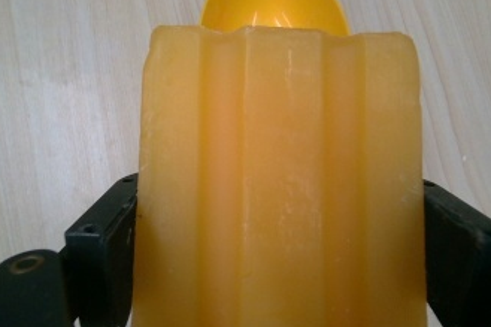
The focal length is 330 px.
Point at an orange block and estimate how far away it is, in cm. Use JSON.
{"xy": [275, 188], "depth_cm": 7.3}
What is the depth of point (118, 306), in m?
0.070
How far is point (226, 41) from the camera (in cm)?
7.9
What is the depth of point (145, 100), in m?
0.078
